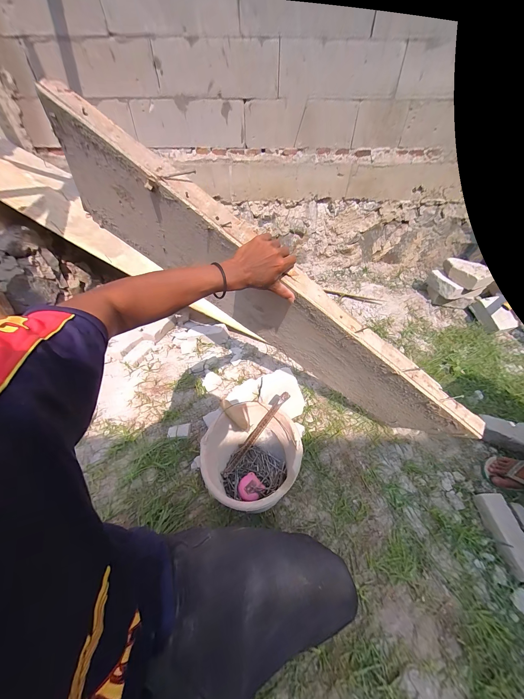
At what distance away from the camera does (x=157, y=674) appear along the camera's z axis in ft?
1.02

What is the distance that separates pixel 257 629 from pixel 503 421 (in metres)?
1.06

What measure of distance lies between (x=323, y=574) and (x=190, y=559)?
0.780ft

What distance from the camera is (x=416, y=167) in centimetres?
148.0

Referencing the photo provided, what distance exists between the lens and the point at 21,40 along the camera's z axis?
1.05m

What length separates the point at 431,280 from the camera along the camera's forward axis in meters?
1.49

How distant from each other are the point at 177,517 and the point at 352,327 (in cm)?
70.8

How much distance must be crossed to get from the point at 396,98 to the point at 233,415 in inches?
70.59

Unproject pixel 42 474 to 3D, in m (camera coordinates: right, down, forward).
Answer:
(-0.173, 0.099, 0.197)

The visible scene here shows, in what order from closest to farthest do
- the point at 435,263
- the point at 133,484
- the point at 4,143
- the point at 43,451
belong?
the point at 43,451
the point at 133,484
the point at 4,143
the point at 435,263

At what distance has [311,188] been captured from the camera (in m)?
1.54

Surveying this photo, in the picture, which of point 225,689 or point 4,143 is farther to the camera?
point 4,143

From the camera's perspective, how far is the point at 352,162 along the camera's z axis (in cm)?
145.5

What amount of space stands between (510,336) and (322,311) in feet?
5.06

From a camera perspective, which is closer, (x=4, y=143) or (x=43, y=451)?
(x=43, y=451)

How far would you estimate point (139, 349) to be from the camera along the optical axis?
1224mm

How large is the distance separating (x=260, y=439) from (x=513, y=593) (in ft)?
2.46

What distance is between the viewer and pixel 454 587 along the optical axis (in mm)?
636

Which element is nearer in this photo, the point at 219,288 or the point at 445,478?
the point at 219,288

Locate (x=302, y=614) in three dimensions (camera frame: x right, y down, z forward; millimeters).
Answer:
(66, 437, 411)

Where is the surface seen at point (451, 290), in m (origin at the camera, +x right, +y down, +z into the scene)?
(1.070, -0.331, 1.409)

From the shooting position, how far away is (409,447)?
0.90m

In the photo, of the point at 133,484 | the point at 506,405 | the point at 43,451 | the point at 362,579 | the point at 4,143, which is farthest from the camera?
the point at 4,143
